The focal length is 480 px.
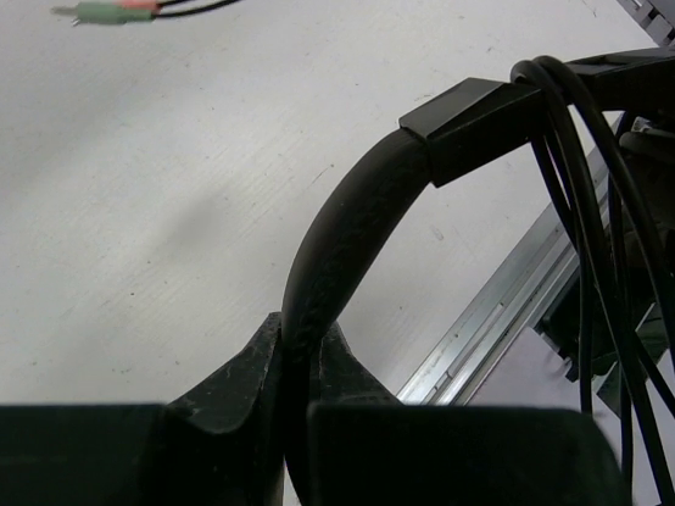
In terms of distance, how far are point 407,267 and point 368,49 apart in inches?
7.17

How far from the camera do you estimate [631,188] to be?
103 millimetres

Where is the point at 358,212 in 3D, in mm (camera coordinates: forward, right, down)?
(99, 4, -8)

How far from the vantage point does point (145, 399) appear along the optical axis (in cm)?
31.2

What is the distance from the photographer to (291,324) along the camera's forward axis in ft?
0.354

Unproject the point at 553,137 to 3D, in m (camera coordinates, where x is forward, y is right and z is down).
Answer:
(0.100, 0.045, -0.024)

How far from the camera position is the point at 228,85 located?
14.29 inches

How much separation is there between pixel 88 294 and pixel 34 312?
0.035m

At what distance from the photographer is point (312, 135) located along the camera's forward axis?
14.71 inches

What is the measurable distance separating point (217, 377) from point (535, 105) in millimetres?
83

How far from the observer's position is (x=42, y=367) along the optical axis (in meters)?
0.299

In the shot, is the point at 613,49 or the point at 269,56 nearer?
the point at 269,56

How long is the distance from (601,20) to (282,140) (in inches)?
13.36

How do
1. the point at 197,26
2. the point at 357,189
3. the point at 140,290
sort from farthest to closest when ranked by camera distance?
the point at 197,26, the point at 140,290, the point at 357,189

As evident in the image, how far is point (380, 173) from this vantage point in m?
0.098

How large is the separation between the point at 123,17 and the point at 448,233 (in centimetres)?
29.5

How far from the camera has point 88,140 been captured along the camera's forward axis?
12.99 inches

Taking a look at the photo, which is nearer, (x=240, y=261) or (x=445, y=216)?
(x=240, y=261)

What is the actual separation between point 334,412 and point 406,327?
34.1 centimetres

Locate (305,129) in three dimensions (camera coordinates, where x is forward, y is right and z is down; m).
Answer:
(0.373, -0.025, -0.095)

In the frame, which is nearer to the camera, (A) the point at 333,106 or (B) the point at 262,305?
(B) the point at 262,305

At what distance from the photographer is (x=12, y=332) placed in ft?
0.977

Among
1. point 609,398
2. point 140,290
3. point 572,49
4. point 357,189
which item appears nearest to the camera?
point 357,189
